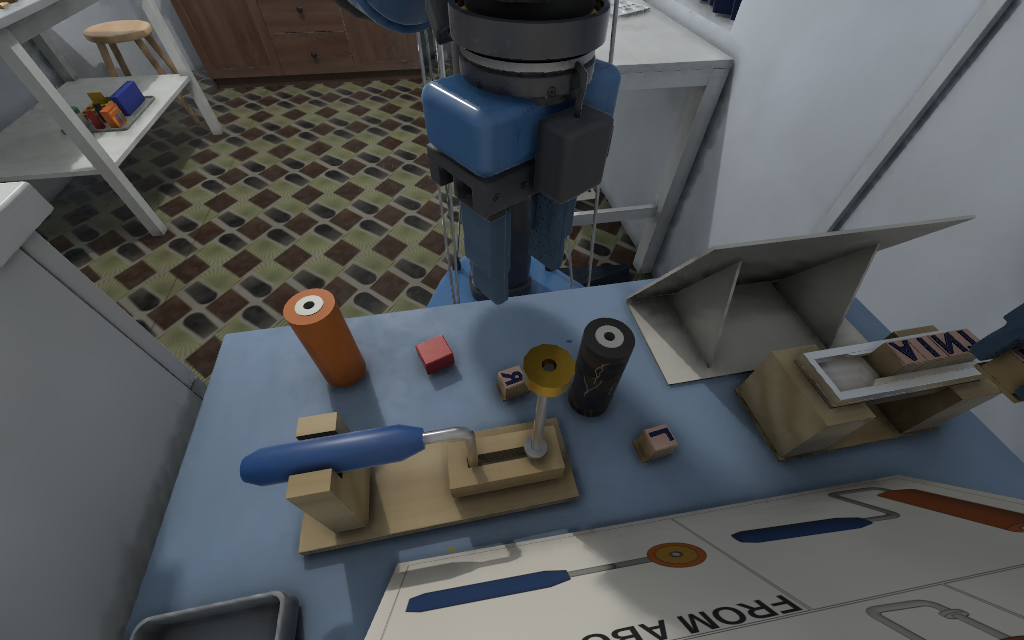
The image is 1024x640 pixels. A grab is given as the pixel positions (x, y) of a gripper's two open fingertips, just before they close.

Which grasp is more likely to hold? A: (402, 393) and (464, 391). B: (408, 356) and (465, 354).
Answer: B

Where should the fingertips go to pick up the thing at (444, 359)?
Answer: [[412, 368], [458, 348]]

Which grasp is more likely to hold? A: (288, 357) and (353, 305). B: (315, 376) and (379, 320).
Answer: A

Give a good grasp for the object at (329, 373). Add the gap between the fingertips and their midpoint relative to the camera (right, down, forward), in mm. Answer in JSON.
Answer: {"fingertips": [[286, 345], [355, 313]], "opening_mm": 61, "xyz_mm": [-166, 8, 347]}

